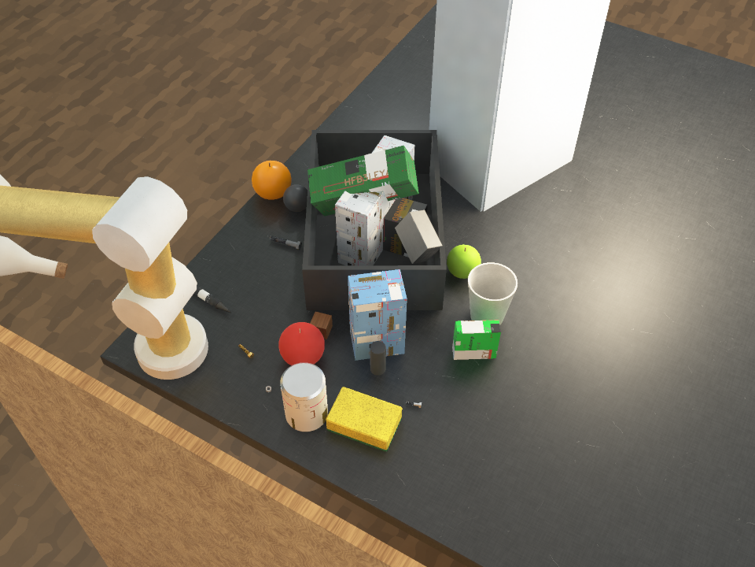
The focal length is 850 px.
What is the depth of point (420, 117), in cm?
198.6
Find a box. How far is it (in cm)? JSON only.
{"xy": [363, 178], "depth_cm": 159.1}
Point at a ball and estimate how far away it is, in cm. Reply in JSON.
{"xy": [296, 198], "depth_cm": 175.2}
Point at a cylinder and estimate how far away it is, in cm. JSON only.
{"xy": [377, 357], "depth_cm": 149.4}
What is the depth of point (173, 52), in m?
3.678
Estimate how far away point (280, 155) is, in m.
3.267
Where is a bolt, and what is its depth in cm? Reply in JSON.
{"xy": [287, 242], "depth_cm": 172.5}
